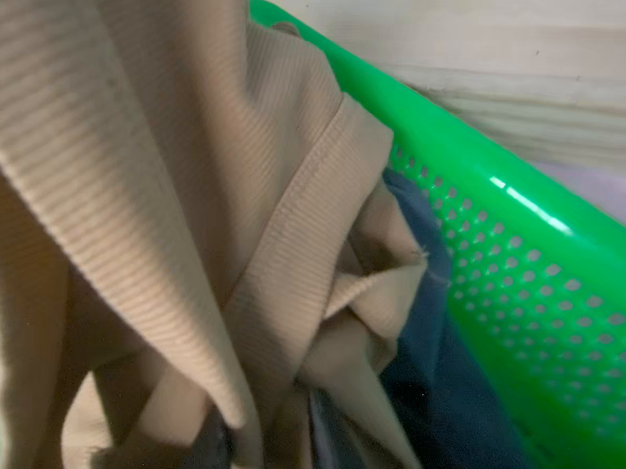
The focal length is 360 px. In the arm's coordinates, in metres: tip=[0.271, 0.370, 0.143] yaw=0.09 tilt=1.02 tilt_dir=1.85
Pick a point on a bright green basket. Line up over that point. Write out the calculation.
Bright green basket: pixel (620, 353)
Where the gripper would land: (265, 405)
Gap right in the picture ≈ 0.112 m
Gap up in the picture ≈ 0.018 m
Picture right, in the arm's axes = (cos(yaw), sin(yaw)) = (cos(0.09), sin(0.09)) = (0.996, 0.090)
Picture up, in the arm's axes = (-sin(yaw), cos(yaw)) = (-0.090, 0.996)
Move = gap right * picture right + gap up * picture up = 0.112 * (0.996, 0.090) + 0.018 * (-0.090, 0.996) = (0.110, 0.028) m
Target = tip + move = (0.271, 0.370) + (0.110, 0.028) = (0.381, 0.398) m
Distance to move = sqrt(0.110^2 + 0.028^2) = 0.114 m
Lined up already (within 0.02 m)? 0.114 >= 0.02, so no
